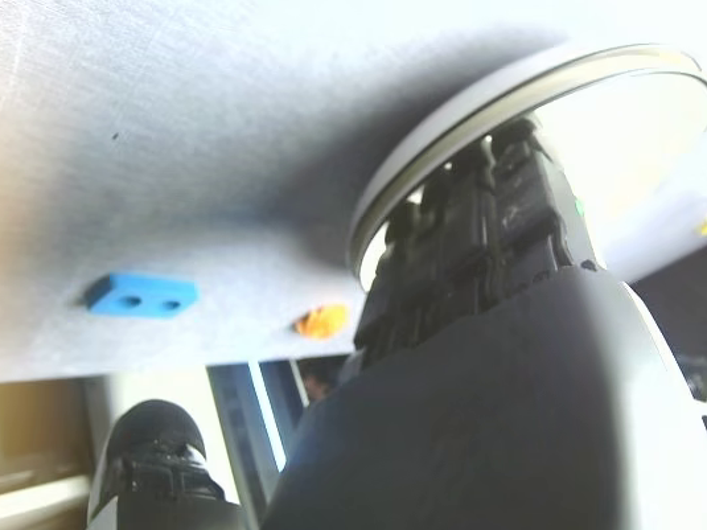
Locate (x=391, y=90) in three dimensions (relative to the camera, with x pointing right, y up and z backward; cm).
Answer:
(1.5, 6.6, -16.6)

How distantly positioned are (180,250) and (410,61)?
127 mm

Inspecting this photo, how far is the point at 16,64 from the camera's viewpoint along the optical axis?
0.112m

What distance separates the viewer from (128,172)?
15.5 centimetres

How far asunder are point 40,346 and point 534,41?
0.267m

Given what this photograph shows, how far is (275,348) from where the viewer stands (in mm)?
374

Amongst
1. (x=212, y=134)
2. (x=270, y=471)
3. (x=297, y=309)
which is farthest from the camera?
(x=270, y=471)

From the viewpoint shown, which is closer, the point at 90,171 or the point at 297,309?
the point at 90,171

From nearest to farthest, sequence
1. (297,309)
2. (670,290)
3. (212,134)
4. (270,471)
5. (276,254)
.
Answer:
(212,134) → (276,254) → (297,309) → (270,471) → (670,290)

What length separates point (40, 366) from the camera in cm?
24.6

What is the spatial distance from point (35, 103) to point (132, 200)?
0.158ft

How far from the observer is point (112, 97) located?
0.129 metres

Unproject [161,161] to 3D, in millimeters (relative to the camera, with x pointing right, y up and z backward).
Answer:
(-65, 35, -156)

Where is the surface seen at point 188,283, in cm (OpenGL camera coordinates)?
(-8.3, -1.0, -22.9)

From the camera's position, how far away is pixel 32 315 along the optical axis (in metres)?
0.203

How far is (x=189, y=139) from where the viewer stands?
153 millimetres

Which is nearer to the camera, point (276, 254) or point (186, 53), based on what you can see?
point (186, 53)

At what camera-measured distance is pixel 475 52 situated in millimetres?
163

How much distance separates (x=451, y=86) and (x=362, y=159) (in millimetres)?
48

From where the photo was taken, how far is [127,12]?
11.2cm

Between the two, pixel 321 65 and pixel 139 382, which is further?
pixel 139 382

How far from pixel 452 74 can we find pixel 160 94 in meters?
0.104

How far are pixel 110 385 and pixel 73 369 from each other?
345 millimetres
